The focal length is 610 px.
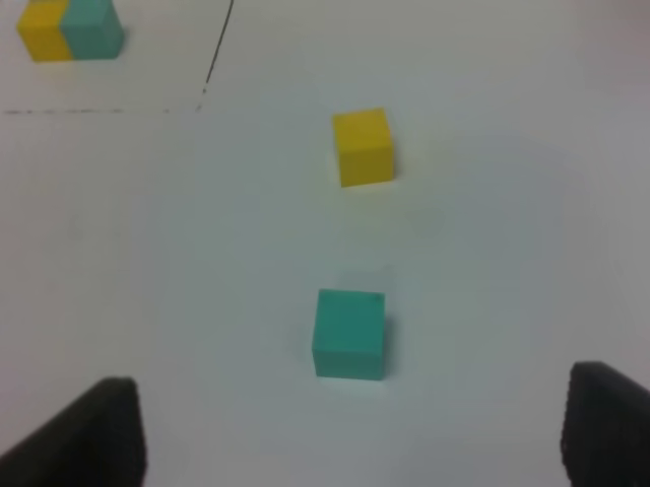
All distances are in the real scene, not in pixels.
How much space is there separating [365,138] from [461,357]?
0.176 meters

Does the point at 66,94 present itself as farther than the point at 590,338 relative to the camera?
Yes

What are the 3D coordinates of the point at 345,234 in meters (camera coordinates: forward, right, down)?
(0.445, 0.017, -0.009)

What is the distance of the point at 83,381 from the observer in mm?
383

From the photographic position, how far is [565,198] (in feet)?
1.491

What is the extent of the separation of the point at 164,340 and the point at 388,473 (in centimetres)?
16.4

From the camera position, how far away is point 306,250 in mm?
438

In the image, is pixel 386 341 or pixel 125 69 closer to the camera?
pixel 386 341

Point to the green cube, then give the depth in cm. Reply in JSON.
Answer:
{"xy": [349, 332], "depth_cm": 35.6}

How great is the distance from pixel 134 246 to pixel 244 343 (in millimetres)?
121

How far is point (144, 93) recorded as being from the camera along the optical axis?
1.833ft

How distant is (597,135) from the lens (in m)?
0.493

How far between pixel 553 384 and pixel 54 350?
1.022ft

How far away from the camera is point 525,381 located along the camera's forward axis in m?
0.367

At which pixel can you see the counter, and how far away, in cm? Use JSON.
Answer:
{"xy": [497, 254], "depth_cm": 42.7}

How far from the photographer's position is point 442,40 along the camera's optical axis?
585 millimetres

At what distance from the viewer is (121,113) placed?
0.544m

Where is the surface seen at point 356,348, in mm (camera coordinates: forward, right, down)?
(351, 20, 58)
